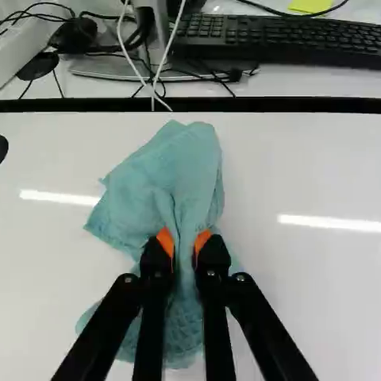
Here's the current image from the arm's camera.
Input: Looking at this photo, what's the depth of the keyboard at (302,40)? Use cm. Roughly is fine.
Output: 31cm
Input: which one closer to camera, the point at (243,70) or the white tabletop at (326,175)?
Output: the white tabletop at (326,175)
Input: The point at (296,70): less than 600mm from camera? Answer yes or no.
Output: yes
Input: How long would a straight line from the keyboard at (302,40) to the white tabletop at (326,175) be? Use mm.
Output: 227mm
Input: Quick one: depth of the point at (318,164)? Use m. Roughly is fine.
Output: 0.25m
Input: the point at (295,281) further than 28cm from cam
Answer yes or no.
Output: no
